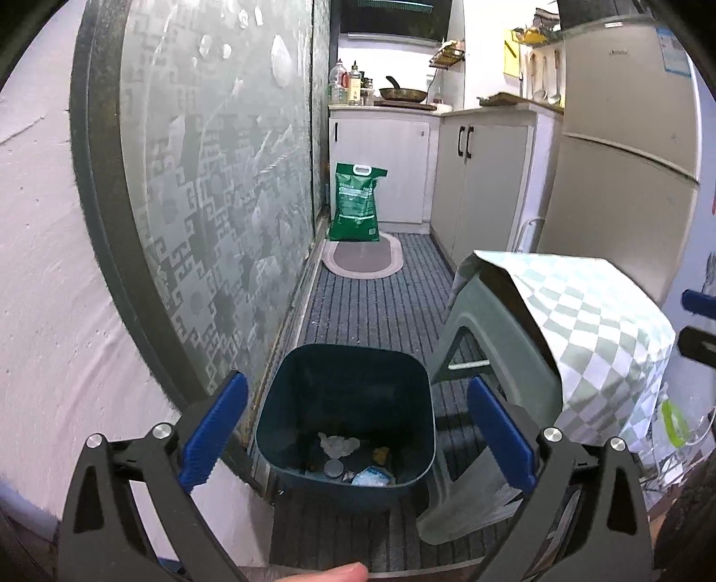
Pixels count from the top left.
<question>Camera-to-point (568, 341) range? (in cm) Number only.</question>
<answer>18.5</answer>
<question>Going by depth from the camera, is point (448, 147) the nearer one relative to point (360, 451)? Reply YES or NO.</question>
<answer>NO</answer>
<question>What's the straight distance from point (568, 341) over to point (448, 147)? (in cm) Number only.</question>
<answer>124.4</answer>
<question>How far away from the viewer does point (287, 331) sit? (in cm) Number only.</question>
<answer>70.6</answer>
